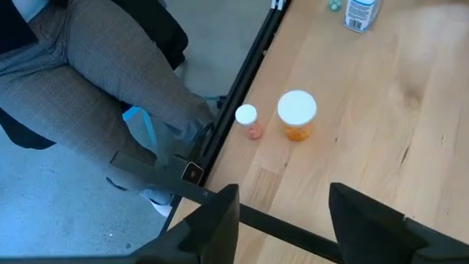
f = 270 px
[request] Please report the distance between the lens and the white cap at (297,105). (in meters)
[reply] 0.318 meters
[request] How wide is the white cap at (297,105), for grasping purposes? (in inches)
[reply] 1.8 inches
